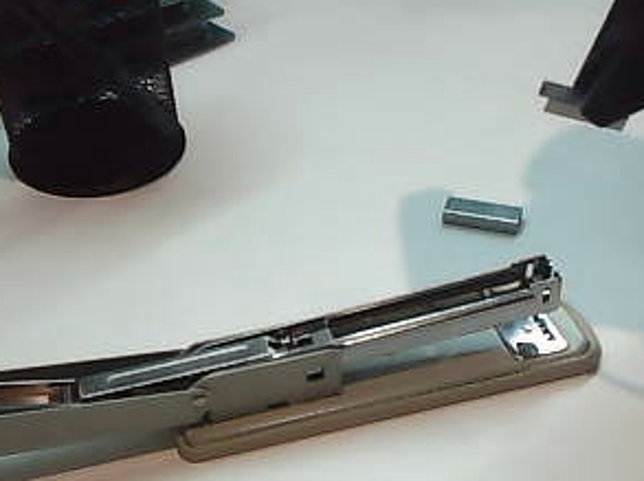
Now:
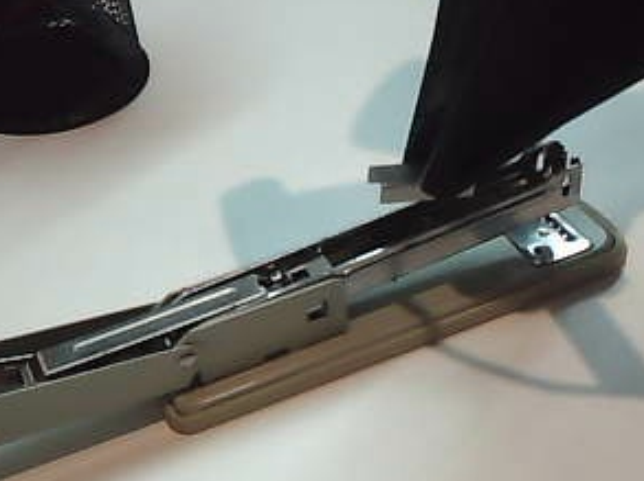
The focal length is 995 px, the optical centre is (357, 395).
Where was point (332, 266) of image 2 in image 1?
[334, 338]
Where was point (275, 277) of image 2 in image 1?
[284, 341]
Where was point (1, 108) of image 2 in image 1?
[52, 172]
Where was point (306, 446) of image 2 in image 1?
out of view
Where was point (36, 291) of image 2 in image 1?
[76, 335]
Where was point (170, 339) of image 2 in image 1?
[187, 381]
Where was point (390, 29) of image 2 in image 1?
[401, 118]
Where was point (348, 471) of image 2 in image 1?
out of view
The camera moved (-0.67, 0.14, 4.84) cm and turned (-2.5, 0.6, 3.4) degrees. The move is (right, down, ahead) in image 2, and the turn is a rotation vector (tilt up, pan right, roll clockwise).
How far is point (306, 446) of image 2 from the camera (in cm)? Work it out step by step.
Match in image 1: out of view, so can't triangulate
Depth by eye: about 28.2 cm
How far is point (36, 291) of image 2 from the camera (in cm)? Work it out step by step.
Match in image 1: (76, 335)
Lens distortion: small
Corrected for the turn = (76, 335) rotated by (2.5, -0.6, -3.4) degrees = (59, 308)
Parallax in x = 59 - 36 = 23 px
Pixels from centre = 59 - 357 = -298 px
Depth = (focal length * move right - pixels from centre * move ahead) / parallax = (995 * (-0.67) - (-298) * 4.84) / 23 = (-666.65 - (-1442.32)) / 23 = 775.67 / 23 = 33.7 cm
